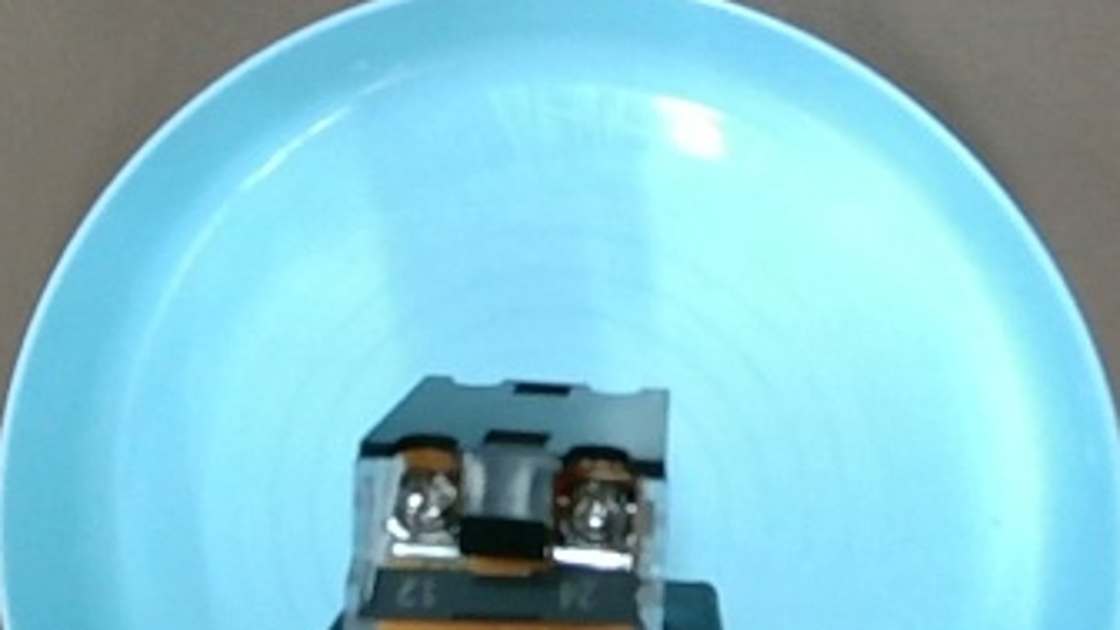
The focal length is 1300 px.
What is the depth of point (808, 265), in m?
0.220
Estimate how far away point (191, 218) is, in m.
0.220
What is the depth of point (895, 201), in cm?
21.6
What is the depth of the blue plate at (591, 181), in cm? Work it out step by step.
Actual size ≈ 17.8 cm
Edges: (16, 380), (1106, 389)
Size in pixels = √((1106 − 16)² + (389 − 380)²) = 1090 px
Depth = focal length × actual size ÷ size in pixels = 1300 × 17.8 ÷ 1090 = 21.2 cm
